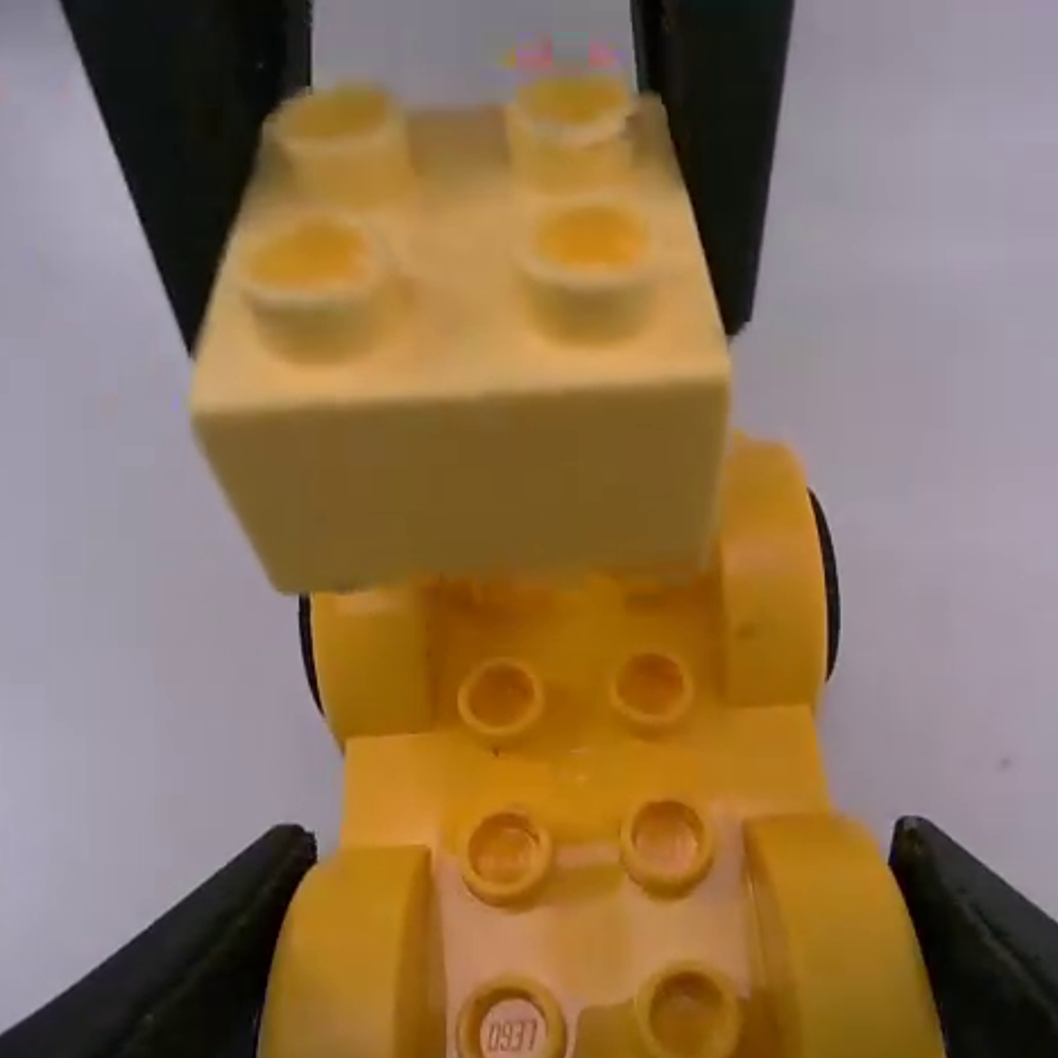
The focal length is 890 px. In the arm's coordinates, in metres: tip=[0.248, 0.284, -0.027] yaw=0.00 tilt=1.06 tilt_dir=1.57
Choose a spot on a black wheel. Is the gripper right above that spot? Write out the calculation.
Black wheel: at (823, 529)
Spot straight below the gripper: (598, 875)
Offset right in the picture ≈ 0.027 m
Offset up in the picture ≈ 0.035 m
Picture right, in the arm's axes = (cos(yaw), sin(yaw)) = (cos(0.00), sin(0.00)) = (1.000, 0.000)
Picture up, in the arm's axes = (-sin(yaw), cos(yaw)) = (0.000, 1.000)
Move = offset right × picture right + offset up × picture up = 0.027 × (1.000, 0.000) + 0.035 × (0.000, 1.000) = (0.027, 0.035) m
New position = tip + move = (0.248, 0.284) + (0.027, 0.035) = (0.275, 0.319) m
Length of the move = √(0.027² + 0.035²) = 0.044 m
Lined up (within 0.02 m)? 0.044 ≥ 0.02, so no
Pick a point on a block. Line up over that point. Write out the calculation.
Block: at (465, 359)
Spot straight below the gripper: (598, 875)
Offset right in the picture ≈ -0.007 m
Offset up in the picture ≈ 0.014 m
Picture right, in the arm's axes = (cos(yaw), sin(yaw)) = (cos(0.00), sin(0.00)) = (1.000, 0.000)
Picture up, in the arm's axes = (-sin(yaw), cos(yaw)) = (0.000, 1.000)
Move = offset right × picture right + offset up × picture up = -0.007 × (1.000, 0.000) + 0.014 × (0.000, 1.000) = (-0.007, 0.014) m
New position = tip + move = (0.248, 0.284) + (-0.007, 0.014) = (0.241, 0.298) m
Length of the move = √((-0.007)² + 0.014²) = 0.016 m
Already lined up (within 0.02 m)? 0.016 < 0.02, so yes
